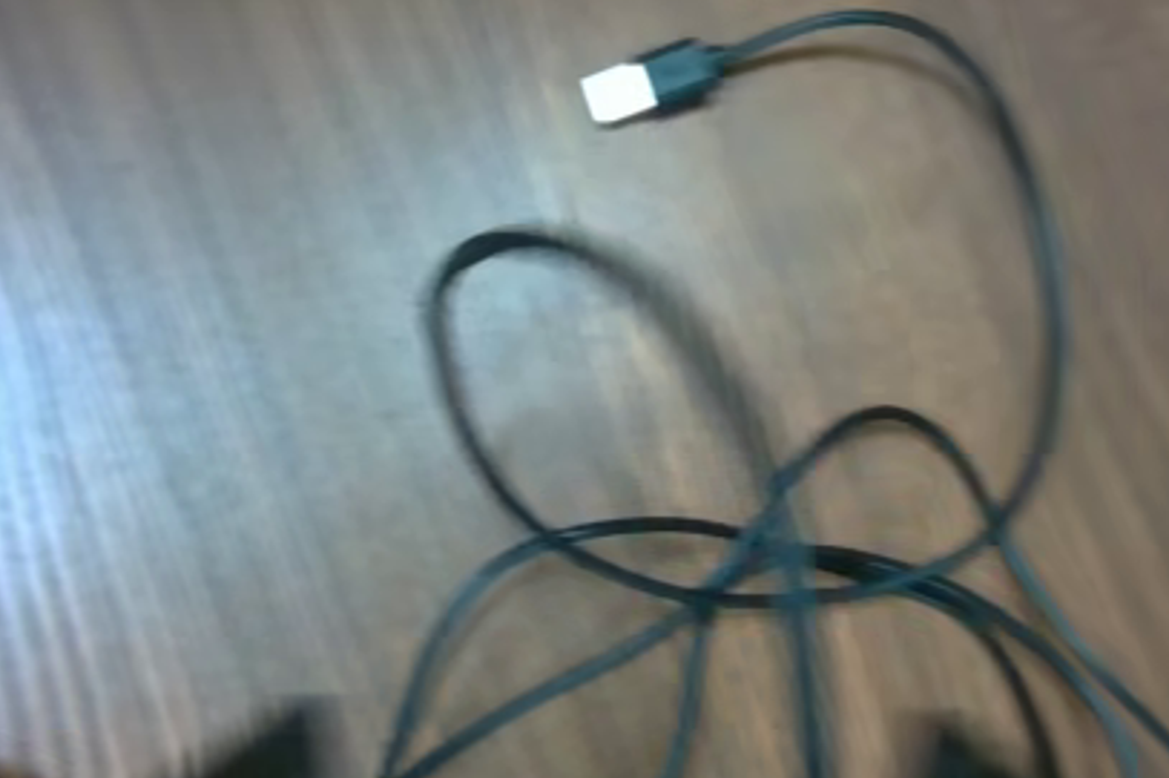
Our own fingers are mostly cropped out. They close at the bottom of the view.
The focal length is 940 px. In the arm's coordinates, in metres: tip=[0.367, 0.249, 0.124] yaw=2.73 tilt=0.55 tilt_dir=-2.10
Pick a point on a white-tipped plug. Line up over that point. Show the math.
White-tipped plug: pixel (633, 93)
Where the gripper would land: (593, 606)
Offset right in the image ≈ 0.009 m
Offset up in the image ≈ 0.132 m
Image right, in the arm's axes = (cos(yaw), sin(yaw)) = (cos(2.73), sin(2.73)) = (-0.916, 0.400)
Image up, in the arm's axes = (-sin(yaw), cos(yaw)) = (-0.400, -0.916)
Move = offset right × image right + offset up × image up = 0.009 × (-0.916, 0.400) + 0.132 × (-0.400, -0.916) = (-0.061, -0.117) m
New position = tip + move = (0.367, 0.249) + (-0.061, -0.117) = (0.306, 0.132) m
Distance to move = √((-0.061)² + (-0.117)²) = 0.132 m
Lined up already (within 0.02 m)? 0.132 ≥ 0.02, so no
